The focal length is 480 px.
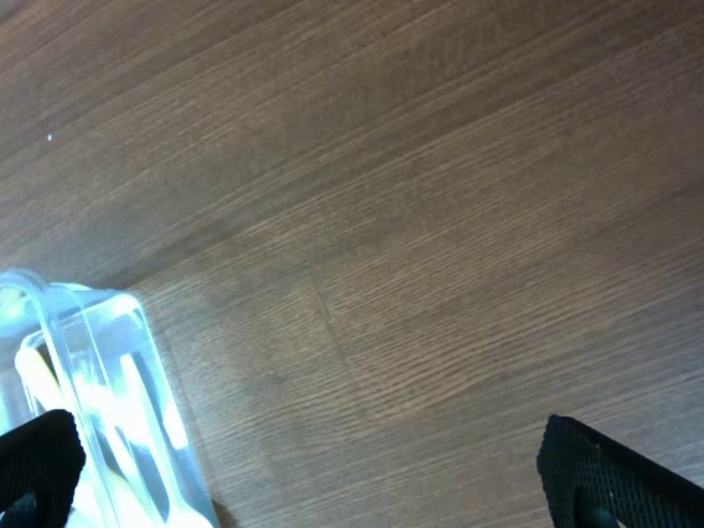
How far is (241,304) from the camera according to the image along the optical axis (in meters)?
0.30

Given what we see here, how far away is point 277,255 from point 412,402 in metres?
0.12

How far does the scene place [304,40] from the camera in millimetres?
303

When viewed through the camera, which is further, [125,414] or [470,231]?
[125,414]

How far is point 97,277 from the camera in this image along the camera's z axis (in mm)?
318

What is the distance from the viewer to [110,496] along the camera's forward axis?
0.30 metres

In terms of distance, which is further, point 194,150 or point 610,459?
point 194,150

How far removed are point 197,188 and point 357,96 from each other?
0.393 feet

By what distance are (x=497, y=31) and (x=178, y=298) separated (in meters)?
0.26

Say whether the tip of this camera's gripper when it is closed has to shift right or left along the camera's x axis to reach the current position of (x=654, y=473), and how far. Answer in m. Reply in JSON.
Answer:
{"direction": "right", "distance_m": 0.053}

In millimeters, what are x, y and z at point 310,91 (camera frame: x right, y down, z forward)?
(-27, -110, 301)

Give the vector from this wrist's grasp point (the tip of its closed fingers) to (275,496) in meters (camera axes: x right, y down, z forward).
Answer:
(-0.040, 0.111, 0.200)

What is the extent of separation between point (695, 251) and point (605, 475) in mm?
240

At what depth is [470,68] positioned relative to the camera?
0.946ft

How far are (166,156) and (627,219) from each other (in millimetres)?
284

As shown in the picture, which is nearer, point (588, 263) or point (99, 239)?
point (588, 263)

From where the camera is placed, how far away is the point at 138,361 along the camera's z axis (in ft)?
1.02

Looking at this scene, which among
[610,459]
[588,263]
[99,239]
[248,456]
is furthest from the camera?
[99,239]

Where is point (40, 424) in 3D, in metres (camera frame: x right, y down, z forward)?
(-0.055, 0.028, 0.079)

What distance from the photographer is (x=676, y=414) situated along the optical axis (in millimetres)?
266

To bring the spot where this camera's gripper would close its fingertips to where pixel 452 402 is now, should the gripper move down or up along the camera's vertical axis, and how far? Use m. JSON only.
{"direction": "down", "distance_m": 0.046}

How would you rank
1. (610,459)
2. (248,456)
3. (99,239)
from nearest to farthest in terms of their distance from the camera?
1. (610,459)
2. (248,456)
3. (99,239)

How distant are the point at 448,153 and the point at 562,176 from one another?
0.06 meters

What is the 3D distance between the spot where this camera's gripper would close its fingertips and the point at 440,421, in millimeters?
206

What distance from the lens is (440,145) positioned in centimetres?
28.9

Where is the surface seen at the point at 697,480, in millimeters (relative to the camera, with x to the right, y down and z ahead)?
(179, 113, 264)

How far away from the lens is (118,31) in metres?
0.32
